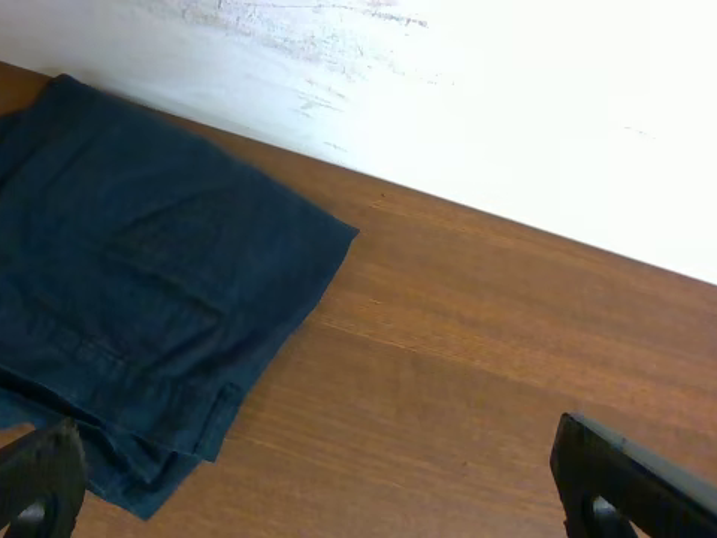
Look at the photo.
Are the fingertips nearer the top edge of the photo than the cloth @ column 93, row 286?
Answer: No.
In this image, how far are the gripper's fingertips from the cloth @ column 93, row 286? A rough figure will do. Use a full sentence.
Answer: The separation between the fingertips and the cloth measures 293 mm.
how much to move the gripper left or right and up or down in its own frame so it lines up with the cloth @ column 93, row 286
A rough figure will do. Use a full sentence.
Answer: The alignment correction needed for the cloth @ column 93, row 286 in the gripper's own frame is 161 mm left and 87 mm down.
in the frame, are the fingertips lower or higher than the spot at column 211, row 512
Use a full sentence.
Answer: The fingertips are higher in the frame.
